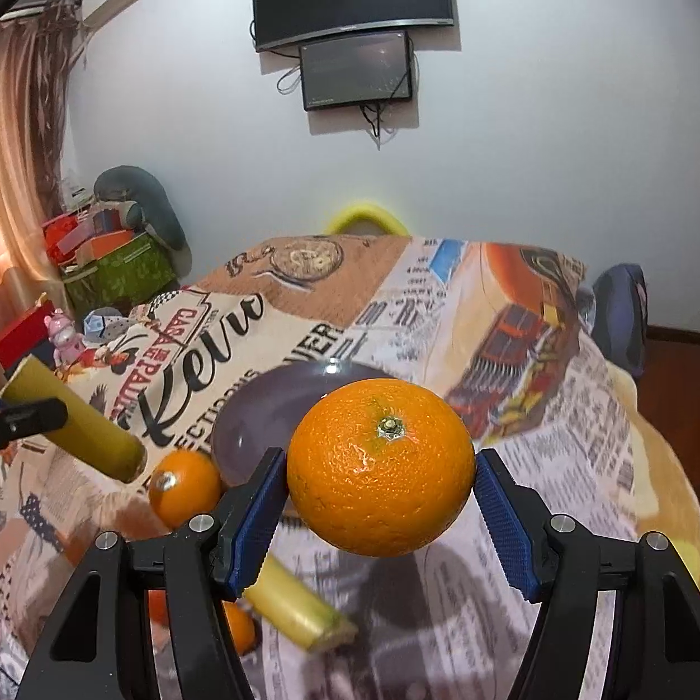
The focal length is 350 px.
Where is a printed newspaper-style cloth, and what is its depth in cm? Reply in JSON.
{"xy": [474, 321], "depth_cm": 41.7}
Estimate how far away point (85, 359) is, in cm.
37.1
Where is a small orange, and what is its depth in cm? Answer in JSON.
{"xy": [381, 463], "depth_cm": 9.3}
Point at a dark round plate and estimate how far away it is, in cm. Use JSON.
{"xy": [263, 415], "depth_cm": 32.7}
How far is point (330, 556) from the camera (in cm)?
22.0
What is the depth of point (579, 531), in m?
0.07
